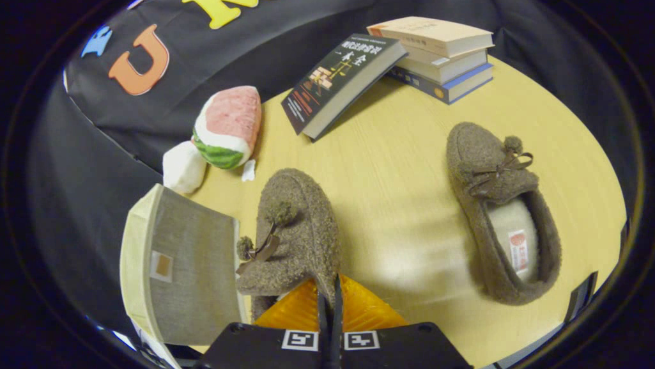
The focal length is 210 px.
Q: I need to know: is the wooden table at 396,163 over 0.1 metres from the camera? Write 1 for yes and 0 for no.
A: 1
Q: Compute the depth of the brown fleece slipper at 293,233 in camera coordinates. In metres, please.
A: 0.144 metres
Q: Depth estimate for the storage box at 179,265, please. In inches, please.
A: 7.8 inches
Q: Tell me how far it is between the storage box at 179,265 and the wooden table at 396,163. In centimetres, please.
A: 34.5 centimetres
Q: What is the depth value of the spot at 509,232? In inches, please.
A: 6.1 inches
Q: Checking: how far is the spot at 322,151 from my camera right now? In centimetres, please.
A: 35.8 centimetres
